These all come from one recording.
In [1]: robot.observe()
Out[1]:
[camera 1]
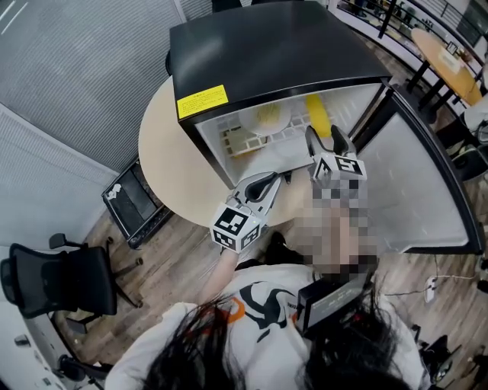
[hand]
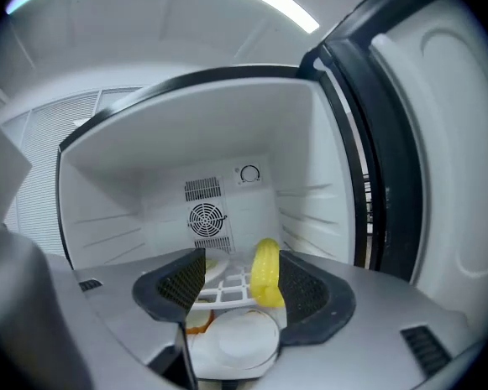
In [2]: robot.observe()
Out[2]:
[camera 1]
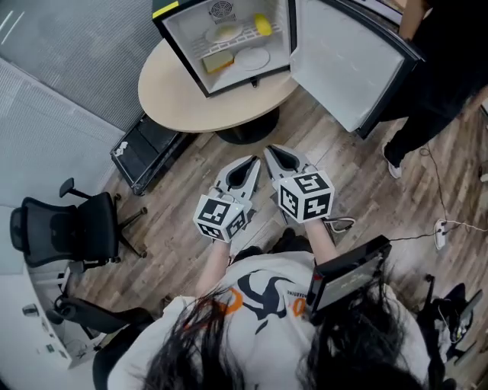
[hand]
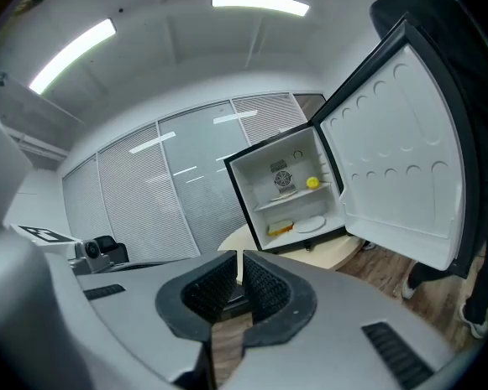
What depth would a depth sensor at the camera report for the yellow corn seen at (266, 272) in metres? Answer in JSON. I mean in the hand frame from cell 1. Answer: {"answer_m": 0.129}
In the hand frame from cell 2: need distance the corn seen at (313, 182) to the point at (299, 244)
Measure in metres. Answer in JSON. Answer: {"answer_m": 0.266}
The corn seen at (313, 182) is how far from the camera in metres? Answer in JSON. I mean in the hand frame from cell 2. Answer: {"answer_m": 0.464}
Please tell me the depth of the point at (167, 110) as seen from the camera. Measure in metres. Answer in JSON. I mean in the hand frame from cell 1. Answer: {"answer_m": 0.104}
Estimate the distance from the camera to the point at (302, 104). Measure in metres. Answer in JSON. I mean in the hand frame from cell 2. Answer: {"answer_m": 1.954}
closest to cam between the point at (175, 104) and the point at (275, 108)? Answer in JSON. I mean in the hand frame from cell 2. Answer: {"answer": "point at (175, 104)"}
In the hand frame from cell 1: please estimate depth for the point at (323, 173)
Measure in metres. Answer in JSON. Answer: {"answer_m": 0.125}
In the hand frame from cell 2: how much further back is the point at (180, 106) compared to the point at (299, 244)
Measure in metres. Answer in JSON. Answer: {"answer_m": 0.989}
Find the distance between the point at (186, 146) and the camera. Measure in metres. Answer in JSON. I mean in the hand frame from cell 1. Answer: {"answer_m": 0.191}
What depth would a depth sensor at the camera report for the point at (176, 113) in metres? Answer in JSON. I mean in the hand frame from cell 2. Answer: {"answer_m": 1.455}
